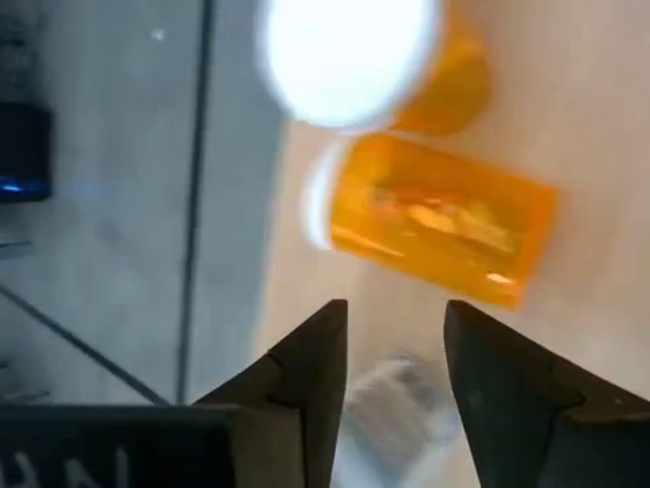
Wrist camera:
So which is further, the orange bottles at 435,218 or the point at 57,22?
The point at 57,22.
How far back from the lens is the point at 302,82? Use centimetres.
Approximately 10.9 centimetres.
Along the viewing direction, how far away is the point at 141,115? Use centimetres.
Approximately 196.7 centimetres.
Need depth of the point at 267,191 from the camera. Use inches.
Approximately 63.2 inches.
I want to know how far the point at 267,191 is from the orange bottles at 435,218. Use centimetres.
Approximately 148.3 centimetres.
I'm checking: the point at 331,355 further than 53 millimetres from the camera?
Yes.
